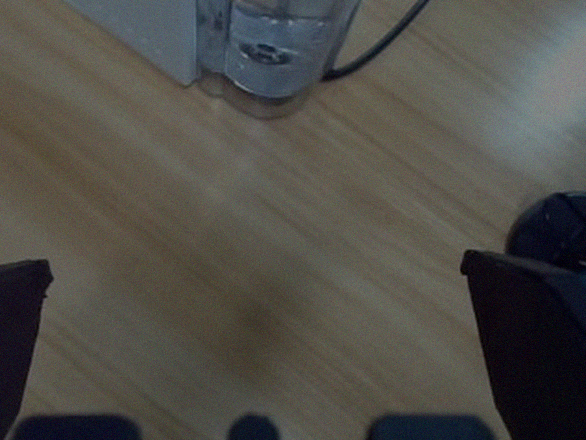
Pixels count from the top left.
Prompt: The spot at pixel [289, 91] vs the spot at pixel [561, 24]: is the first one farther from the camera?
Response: no

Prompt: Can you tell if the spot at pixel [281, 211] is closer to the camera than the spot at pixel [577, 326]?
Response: no

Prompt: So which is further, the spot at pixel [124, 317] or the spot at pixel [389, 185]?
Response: the spot at pixel [389, 185]

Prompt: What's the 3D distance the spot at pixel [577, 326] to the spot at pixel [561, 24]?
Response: 42.4 centimetres

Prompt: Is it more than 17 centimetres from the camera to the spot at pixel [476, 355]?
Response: yes

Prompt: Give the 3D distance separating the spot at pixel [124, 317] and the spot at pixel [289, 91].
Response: 17.1 centimetres

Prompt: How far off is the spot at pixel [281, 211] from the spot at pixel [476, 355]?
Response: 15.1 centimetres

